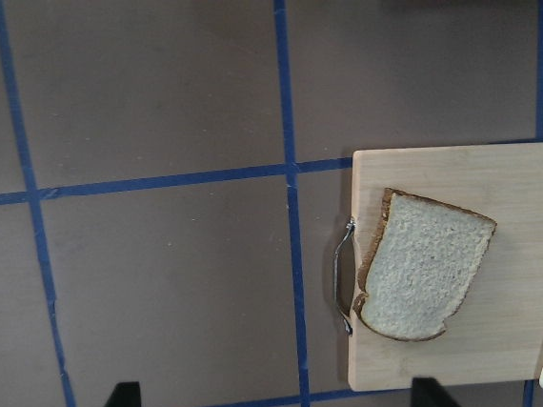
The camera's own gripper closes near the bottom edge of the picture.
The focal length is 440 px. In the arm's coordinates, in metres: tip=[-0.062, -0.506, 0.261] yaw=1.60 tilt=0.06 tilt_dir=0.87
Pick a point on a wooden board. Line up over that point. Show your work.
Wooden board: at (491, 342)
Where the gripper would land: (240, 247)
Gap right in the picture ~ 0.246 m
Gap up in the picture ~ -0.102 m
Picture right, in the arm's axes = (cos(yaw), sin(yaw)) = (cos(1.60), sin(1.60)) = (-0.029, 1.000)
Picture up, in the arm's axes = (-sin(yaw), cos(yaw)) = (-1.000, -0.029)
Move = gap right * picture right + gap up * picture up = 0.246 * (-0.029, 1.000) + (-0.102) * (-1.000, -0.029) = (0.095, 0.249) m
New position = tip + move = (-0.062, -0.506) + (0.095, 0.249) = (0.033, -0.257) m
Length of the move = sqrt(0.095**2 + 0.249**2) = 0.267 m
Lined up before the move (within 0.02 m)? 0.267 >= 0.02, so no
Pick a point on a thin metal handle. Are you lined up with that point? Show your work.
Thin metal handle: at (351, 224)
Where the gripper would land: (240, 247)
Gap right in the picture ~ 0.105 m
Gap up in the picture ~ 0.020 m
Picture right, in the arm's axes = (cos(yaw), sin(yaw)) = (cos(1.60), sin(1.60)) = (-0.029, 1.000)
Picture up, in the arm's axes = (-sin(yaw), cos(yaw)) = (-1.000, -0.029)
Move = gap right * picture right + gap up * picture up = 0.105 * (-0.029, 1.000) + 0.020 * (-1.000, -0.029) = (-0.023, 0.104) m
New position = tip + move = (-0.062, -0.506) + (-0.023, 0.104) = (-0.085, -0.402) m
Length of the move = sqrt((-0.023)**2 + 0.104**2) = 0.107 m
Lined up (within 0.02 m)? 0.107 >= 0.02, so no
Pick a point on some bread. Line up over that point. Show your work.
Bread: at (430, 245)
Where the gripper would land: (240, 247)
Gap right in the picture ~ 0.169 m
Gap up in the picture ~ 0.003 m
Picture right, in the arm's axes = (cos(yaw), sin(yaw)) = (cos(1.60), sin(1.60)) = (-0.029, 1.000)
Picture up, in the arm's axes = (-sin(yaw), cos(yaw)) = (-1.000, -0.029)
Move = gap right * picture right + gap up * picture up = 0.169 * (-0.029, 1.000) + 0.003 * (-1.000, -0.029) = (-0.008, 0.169) m
New position = tip + move = (-0.062, -0.506) + (-0.008, 0.169) = (-0.070, -0.337) m
Length of the move = sqrt((-0.008)**2 + 0.169**2) = 0.169 m
Lined up before the move (within 0.02 m)? 0.169 >= 0.02, so no
